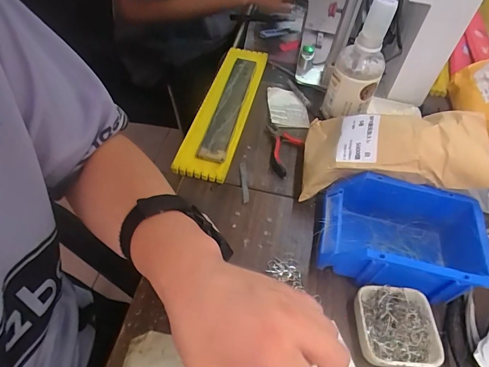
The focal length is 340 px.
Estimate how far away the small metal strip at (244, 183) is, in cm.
51.2
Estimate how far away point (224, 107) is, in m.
0.594
